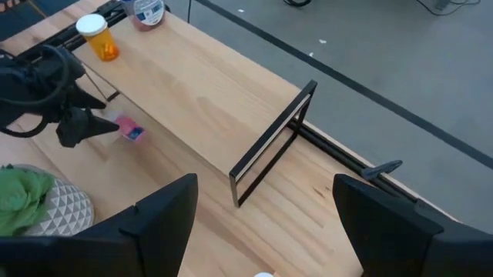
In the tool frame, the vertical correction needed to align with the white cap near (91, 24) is 9.0 cm up.
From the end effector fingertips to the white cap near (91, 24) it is 44.7 cm.
